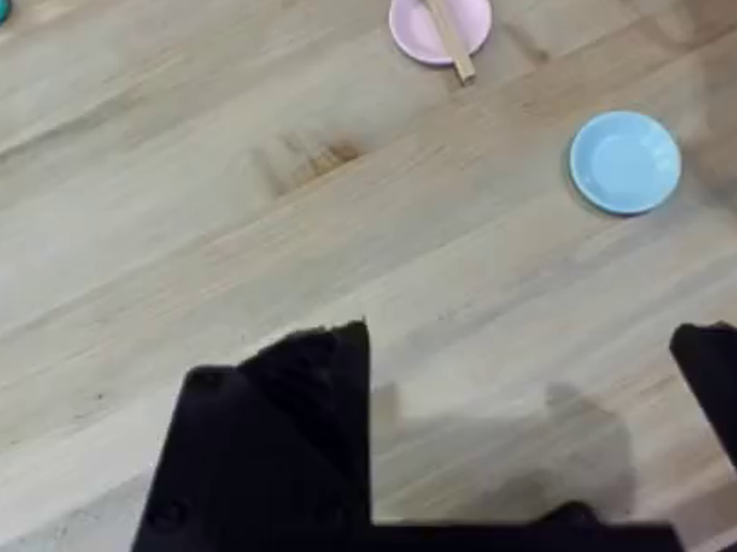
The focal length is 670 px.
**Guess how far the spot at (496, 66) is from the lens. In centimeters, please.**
52.0 cm or so.

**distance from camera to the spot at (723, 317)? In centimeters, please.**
About 46.5 cm.

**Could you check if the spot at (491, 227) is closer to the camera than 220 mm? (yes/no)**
No.

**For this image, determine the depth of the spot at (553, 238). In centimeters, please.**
48.5 cm.

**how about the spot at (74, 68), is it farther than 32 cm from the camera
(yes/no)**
Yes.

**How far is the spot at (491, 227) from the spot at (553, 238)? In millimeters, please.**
Estimated: 46 mm.

